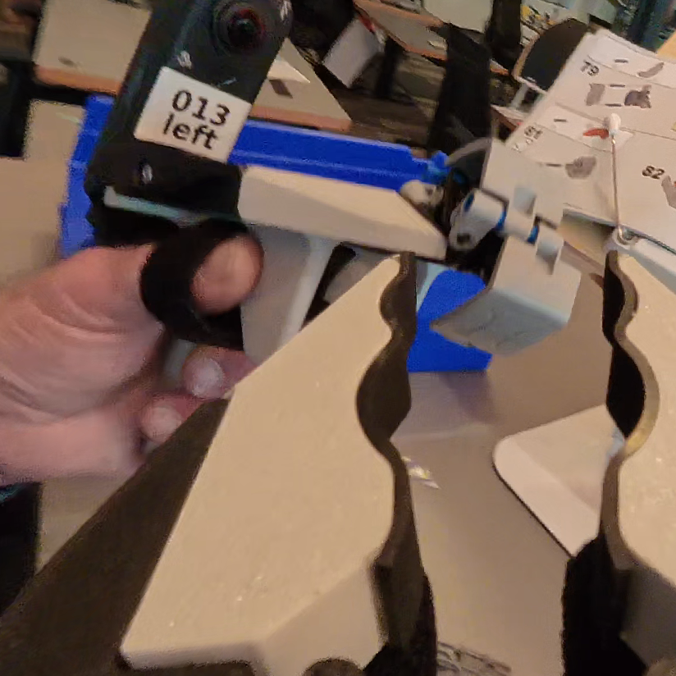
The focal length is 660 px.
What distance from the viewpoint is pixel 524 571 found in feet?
1.17

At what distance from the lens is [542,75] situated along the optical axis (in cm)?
305.9

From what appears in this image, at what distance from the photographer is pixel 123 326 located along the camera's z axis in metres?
0.24

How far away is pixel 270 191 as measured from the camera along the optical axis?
195mm

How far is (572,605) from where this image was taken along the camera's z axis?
12.95 inches

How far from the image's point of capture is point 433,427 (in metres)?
0.45

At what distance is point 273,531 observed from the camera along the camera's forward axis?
77mm

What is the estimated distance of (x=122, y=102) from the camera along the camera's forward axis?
0.28m
